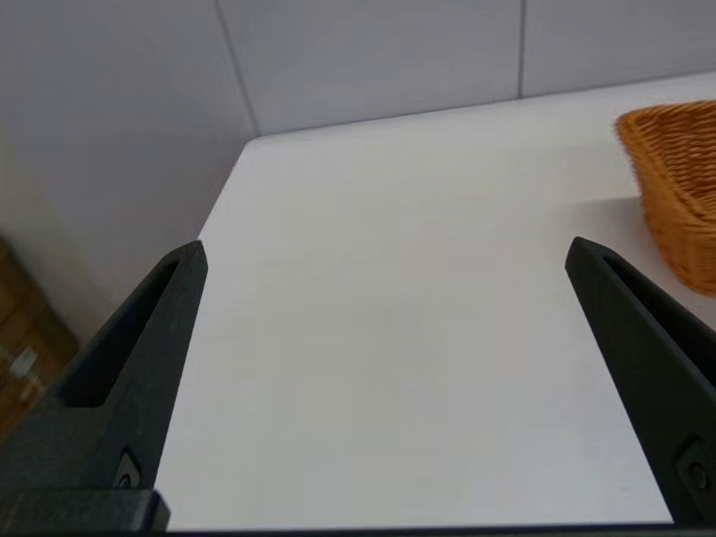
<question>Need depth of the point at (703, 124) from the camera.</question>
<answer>422mm</answer>
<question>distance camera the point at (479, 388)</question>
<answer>335mm</answer>
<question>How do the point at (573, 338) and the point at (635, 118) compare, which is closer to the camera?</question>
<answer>The point at (573, 338)</answer>
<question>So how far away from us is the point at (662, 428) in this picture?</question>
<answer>86mm</answer>
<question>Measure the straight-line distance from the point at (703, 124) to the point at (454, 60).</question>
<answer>334mm</answer>
